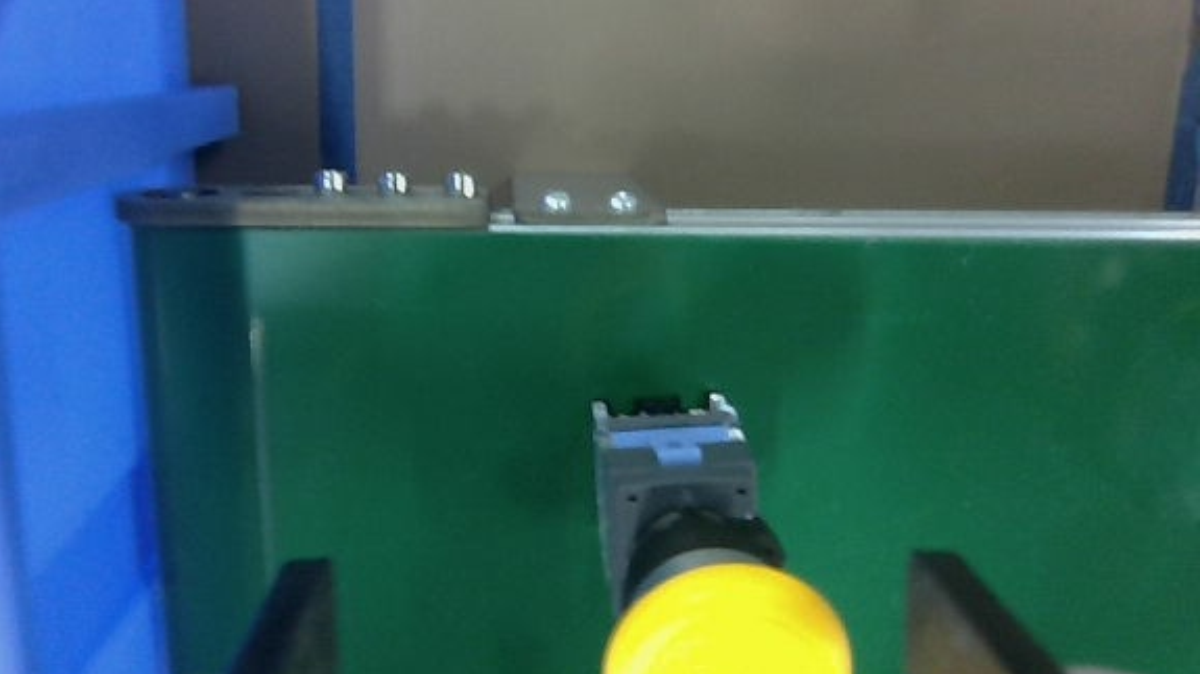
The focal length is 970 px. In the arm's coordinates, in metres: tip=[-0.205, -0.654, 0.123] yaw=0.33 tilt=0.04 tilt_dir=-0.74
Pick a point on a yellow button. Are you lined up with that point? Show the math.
Yellow button: at (733, 647)
Where the gripper would land: (600, 511)
Error right in the picture: about 0.017 m
Error up in the picture: about -0.005 m
Picture right, in the arm's axes = (cos(yaw), sin(yaw)) = (cos(0.33), sin(0.33)) = (0.946, 0.324)
Picture up, in the arm's axes = (-sin(yaw), cos(yaw)) = (-0.324, 0.946)
Move = error right * picture right + error up * picture up = 0.017 * (0.946, 0.324) + (-0.005) * (-0.324, 0.946) = (0.018, 0.001) m
New position = tip + move = (-0.205, -0.654) + (0.018, 0.001) = (-0.187, -0.653) m
Length of the move = sqrt(0.018^2 + 0.001^2) = 0.018 m
Lined up (within 0.02 m)? 0.018 < 0.02, so yes
